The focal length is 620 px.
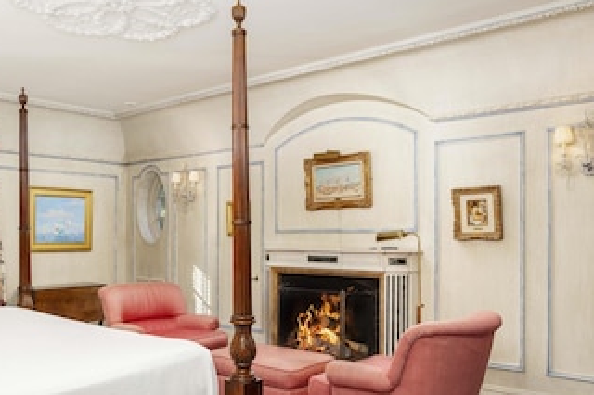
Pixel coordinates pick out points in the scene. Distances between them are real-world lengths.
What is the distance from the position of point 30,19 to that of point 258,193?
2824mm

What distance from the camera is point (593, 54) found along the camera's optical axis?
432 centimetres

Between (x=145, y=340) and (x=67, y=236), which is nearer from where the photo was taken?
(x=145, y=340)

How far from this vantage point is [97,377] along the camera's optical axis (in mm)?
2219

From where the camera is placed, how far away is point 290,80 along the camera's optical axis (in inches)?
230

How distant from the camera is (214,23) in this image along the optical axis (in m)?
4.37

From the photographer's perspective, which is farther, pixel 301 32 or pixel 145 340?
pixel 301 32

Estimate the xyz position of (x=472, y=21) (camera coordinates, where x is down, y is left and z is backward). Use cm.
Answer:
(-121, -119, -450)

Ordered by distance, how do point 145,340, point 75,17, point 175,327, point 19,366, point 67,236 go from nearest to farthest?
point 19,366 → point 145,340 → point 75,17 → point 175,327 → point 67,236

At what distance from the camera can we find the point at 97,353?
2.54m

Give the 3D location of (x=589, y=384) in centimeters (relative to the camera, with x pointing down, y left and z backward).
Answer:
(128, -196, -435)

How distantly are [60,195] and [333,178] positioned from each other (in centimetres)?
328

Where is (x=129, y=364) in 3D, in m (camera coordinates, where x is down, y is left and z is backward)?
(0.66, 0.67, -2.39)

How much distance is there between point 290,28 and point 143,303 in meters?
2.71

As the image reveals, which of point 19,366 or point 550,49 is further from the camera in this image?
point 550,49

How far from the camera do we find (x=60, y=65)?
5351 mm

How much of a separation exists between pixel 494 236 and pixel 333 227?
1501 mm

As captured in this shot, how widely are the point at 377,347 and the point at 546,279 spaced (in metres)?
1.43

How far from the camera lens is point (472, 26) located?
4.55 meters

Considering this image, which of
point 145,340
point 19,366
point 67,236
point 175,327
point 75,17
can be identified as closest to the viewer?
point 19,366

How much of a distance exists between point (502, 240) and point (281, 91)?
2430 millimetres

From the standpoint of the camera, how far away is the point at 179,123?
693 centimetres

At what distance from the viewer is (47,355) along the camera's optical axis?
250 cm
